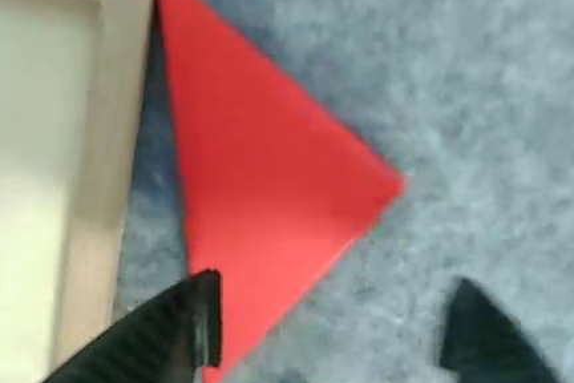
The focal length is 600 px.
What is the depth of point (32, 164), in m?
0.14
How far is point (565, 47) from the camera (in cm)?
12.8
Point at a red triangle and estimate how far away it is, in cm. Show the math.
Position in the image: (285, 188)
Opposite edges: (181, 180), (378, 157)
Span in the image = sqrt((378 - 181)**2 + (180 - 157)**2) = 198 px
Real span ~ 4.4 cm
Distance = focal length * real span / span in the image = 600 * 4.4 / 198 = 13.3 cm
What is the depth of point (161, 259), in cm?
14.4
